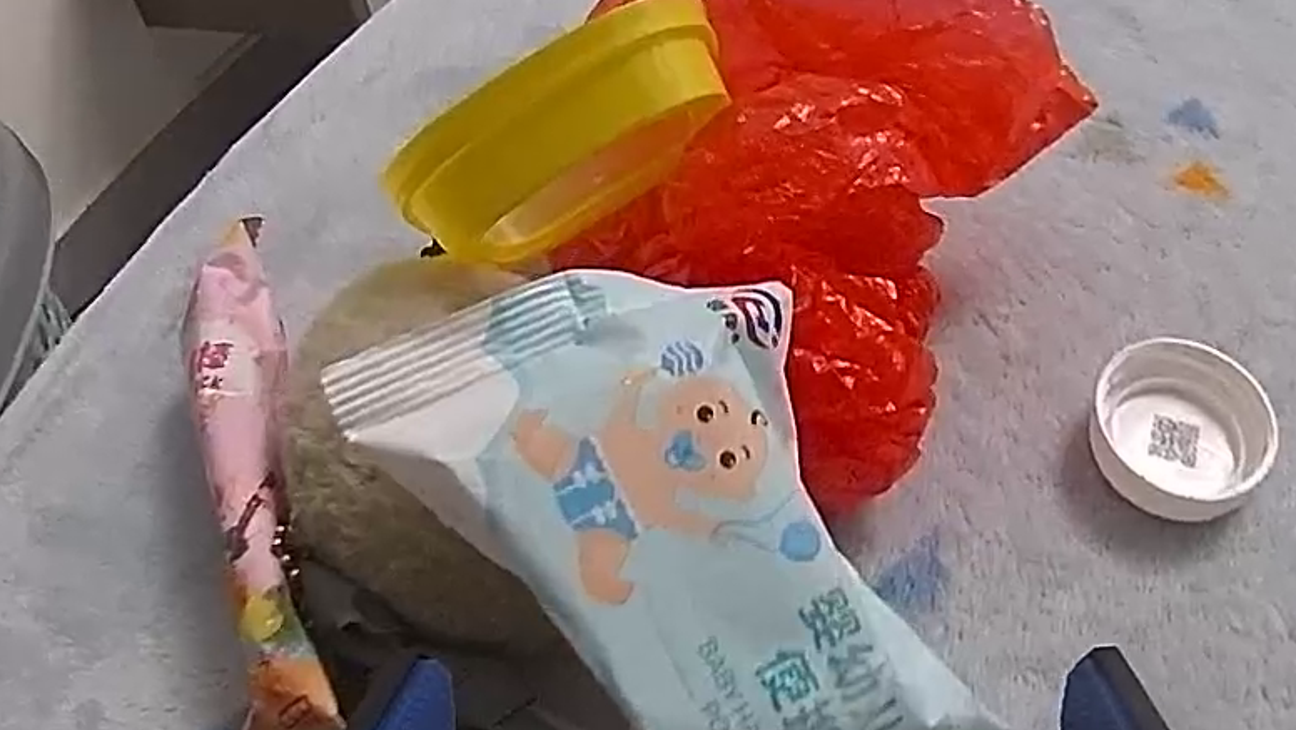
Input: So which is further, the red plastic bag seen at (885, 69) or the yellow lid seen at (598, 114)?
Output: I think the red plastic bag.
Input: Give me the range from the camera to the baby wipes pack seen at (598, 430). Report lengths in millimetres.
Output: Around 139 millimetres.
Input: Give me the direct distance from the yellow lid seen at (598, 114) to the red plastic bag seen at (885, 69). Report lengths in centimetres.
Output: 6.1 centimetres
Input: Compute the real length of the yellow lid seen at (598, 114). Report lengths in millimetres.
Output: I'd say 63 millimetres.
